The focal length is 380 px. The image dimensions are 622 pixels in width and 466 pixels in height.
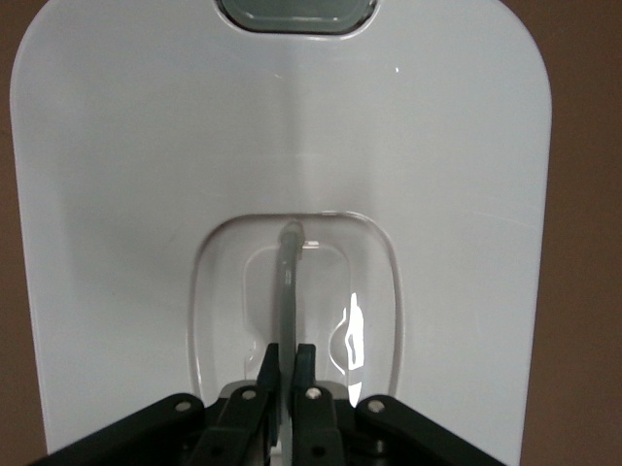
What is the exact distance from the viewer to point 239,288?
174mm

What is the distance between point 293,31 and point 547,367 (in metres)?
0.370

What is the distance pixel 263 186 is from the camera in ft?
0.529

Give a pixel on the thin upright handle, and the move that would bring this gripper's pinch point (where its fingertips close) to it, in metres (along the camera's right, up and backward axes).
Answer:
(289, 292), offset (-0.001, 0.037, -0.005)

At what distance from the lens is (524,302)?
7.17 inches

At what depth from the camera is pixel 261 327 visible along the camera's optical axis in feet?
0.580

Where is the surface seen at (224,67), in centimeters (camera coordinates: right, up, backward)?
(-3.6, 6.9, -15.3)

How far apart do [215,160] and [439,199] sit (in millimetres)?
100

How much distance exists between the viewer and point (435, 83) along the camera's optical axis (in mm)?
160

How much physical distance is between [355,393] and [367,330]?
0.111 ft

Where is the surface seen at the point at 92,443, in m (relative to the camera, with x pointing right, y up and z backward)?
(-0.056, -0.053, -0.095)

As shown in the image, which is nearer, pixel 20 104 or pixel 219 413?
pixel 219 413

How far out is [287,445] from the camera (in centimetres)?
13.5

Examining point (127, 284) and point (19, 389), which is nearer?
point (127, 284)

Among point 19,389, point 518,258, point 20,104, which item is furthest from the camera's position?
point 19,389

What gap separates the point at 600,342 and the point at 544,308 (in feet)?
0.226

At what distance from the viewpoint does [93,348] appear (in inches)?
6.60

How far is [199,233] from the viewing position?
0.163 m
